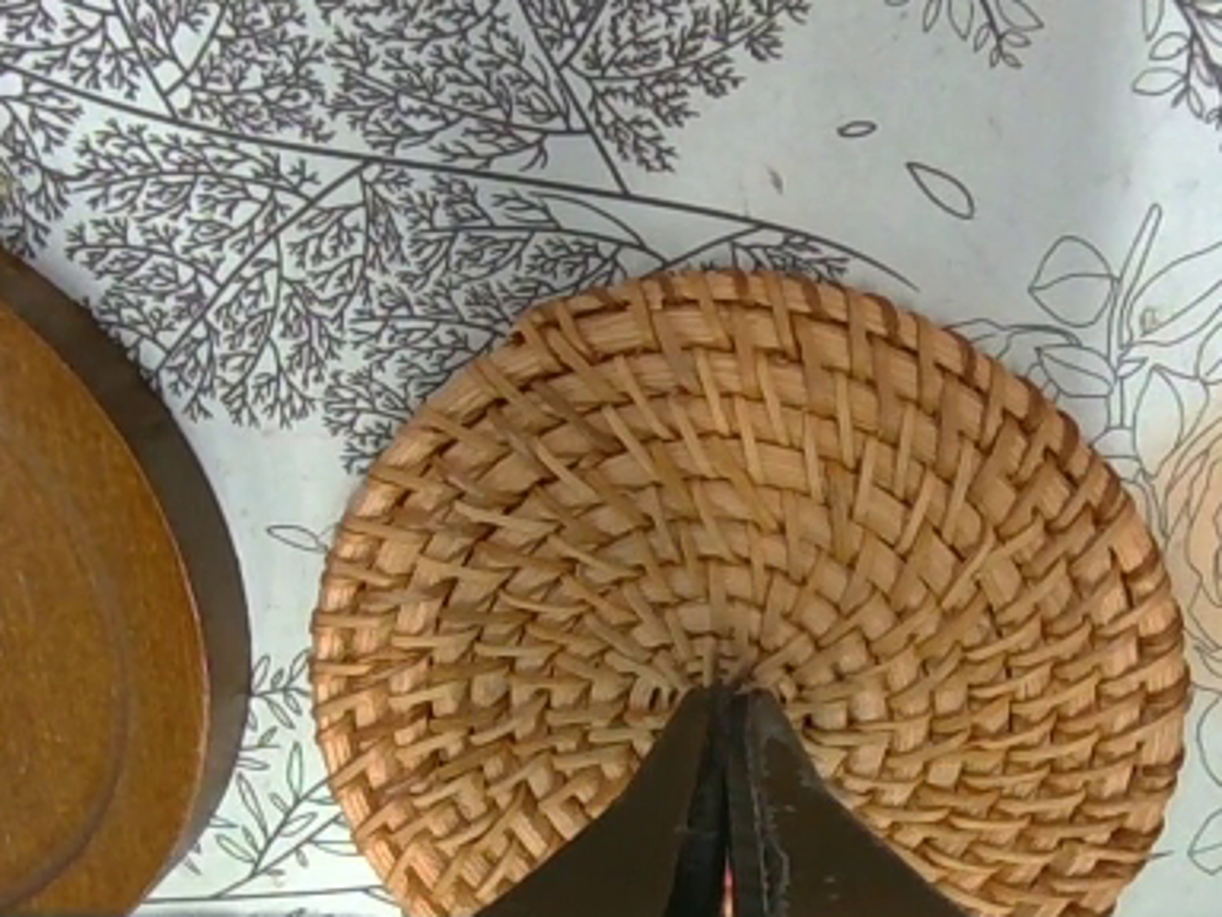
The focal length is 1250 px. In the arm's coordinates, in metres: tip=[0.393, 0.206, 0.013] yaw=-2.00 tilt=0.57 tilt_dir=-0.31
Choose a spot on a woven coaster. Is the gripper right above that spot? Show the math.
Woven coaster: at (758, 479)
Going straight down, the gripper lands at: (732, 713)
Offset right in the picture ≈ 0.003 m
Offset up in the picture ≈ 0.029 m
Picture right, in the arm's axes = (cos(yaw), sin(yaw)) = (cos(-2.00), sin(-2.00)) = (-0.416, -0.909)
Picture up, in the arm's axes = (-sin(yaw), cos(yaw)) = (0.909, -0.416)
Move = offset right × picture right + offset up × picture up = 0.003 × (-0.416, -0.909) + 0.029 × (0.909, -0.416) = (0.025, -0.015) m
New position = tip + move = (0.393, 0.206) + (0.025, -0.015) = (0.418, 0.191) m
Distance to move = √(0.025² + (-0.015)²) = 0.029 m
Lined up (within 0.02 m)? 0.029 ≥ 0.02, so no
